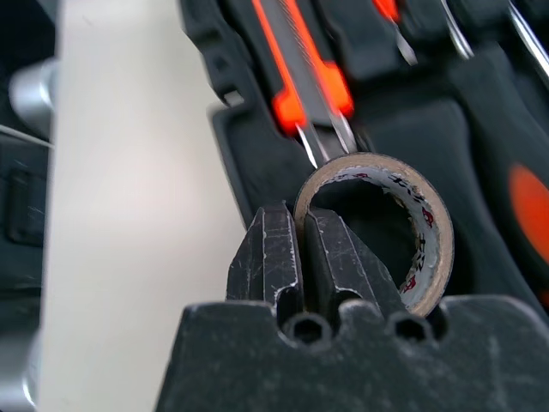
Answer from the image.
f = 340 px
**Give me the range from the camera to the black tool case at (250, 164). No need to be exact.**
115 mm

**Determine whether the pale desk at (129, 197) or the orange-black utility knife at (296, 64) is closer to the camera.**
the orange-black utility knife

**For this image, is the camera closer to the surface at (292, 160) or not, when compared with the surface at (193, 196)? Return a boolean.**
true

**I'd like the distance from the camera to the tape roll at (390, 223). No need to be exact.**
108 mm

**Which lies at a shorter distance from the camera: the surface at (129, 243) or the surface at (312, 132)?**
the surface at (312, 132)

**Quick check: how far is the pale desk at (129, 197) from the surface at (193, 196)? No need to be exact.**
28 mm

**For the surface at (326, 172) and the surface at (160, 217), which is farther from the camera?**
the surface at (160, 217)

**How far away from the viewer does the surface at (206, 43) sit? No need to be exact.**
126 mm

